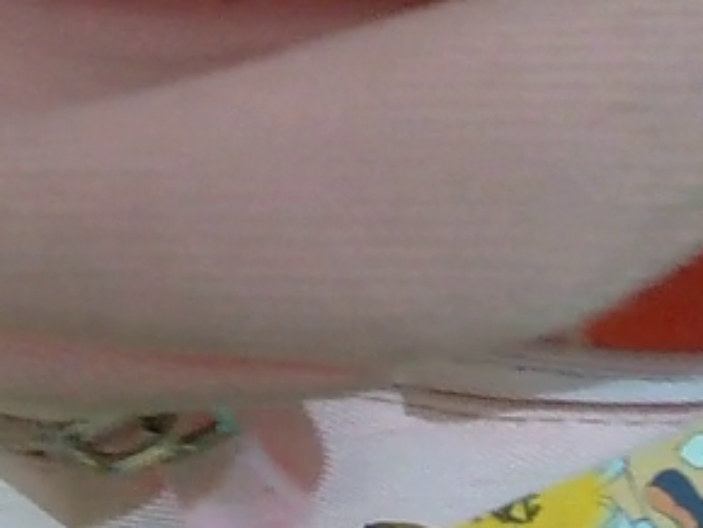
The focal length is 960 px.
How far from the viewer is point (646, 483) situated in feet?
0.73

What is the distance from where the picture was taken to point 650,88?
56mm

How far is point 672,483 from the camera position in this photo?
0.739 ft

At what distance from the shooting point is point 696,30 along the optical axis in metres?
0.06
